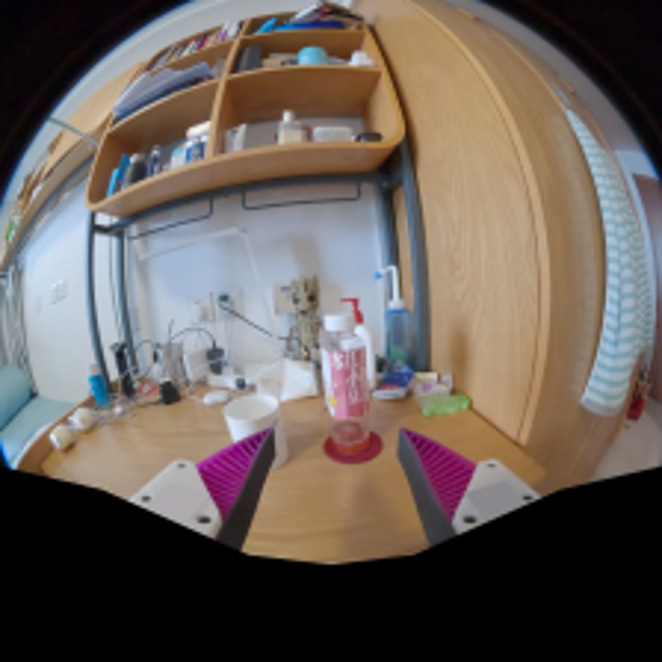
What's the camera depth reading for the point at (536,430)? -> approximately 25.2 centimetres
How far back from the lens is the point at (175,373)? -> approximately 56.7 centimetres
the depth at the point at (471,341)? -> approximately 40.6 centimetres
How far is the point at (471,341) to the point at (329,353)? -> approximately 26.6 centimetres
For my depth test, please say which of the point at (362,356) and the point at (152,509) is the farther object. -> the point at (362,356)
